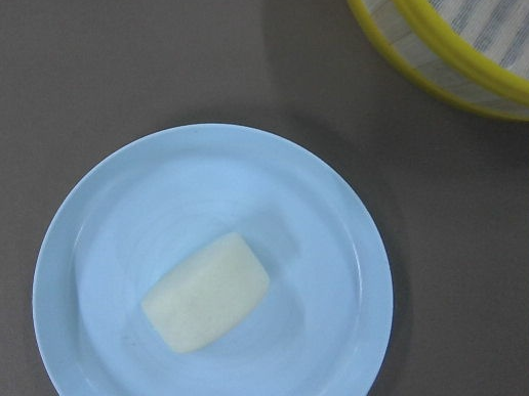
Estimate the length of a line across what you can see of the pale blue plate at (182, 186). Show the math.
True span: about 17.5 cm
Opposite edges: (38, 259), (387, 259)
Span in the image = 387 - 38 = 349 px
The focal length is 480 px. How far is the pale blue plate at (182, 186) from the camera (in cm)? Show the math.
Distance = focal length * true span / span in the image = 480 * 17.5 / 349 = 24.1 cm
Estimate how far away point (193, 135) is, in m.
0.243
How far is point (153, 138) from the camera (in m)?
0.239
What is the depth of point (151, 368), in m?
0.247
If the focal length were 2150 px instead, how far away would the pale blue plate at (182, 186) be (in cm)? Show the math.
Distance = focal length * true span / span in the image = 2150 * 17.5 / 349 = 107.8 cm
